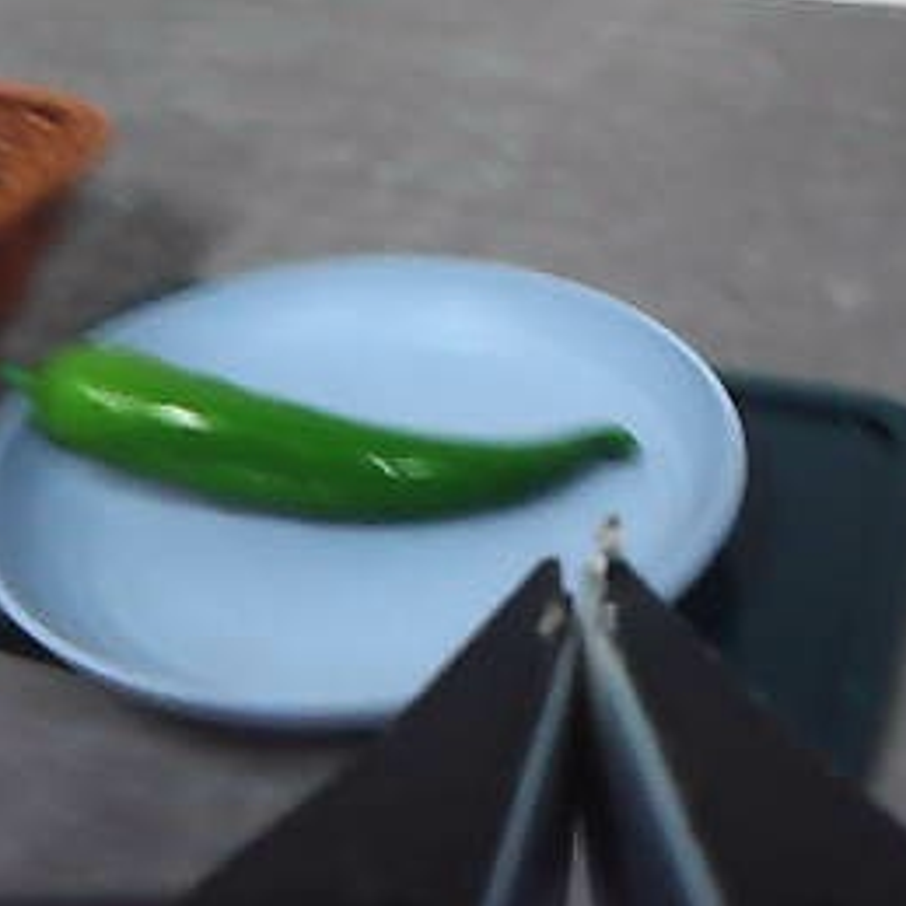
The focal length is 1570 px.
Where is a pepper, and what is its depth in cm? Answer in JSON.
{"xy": [176, 425], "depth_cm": 40.9}
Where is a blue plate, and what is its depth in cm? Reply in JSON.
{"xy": [215, 613], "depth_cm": 39.6}
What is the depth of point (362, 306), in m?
0.495
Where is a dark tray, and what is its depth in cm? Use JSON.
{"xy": [806, 596], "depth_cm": 40.7}
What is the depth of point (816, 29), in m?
0.745
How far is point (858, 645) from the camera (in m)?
0.390
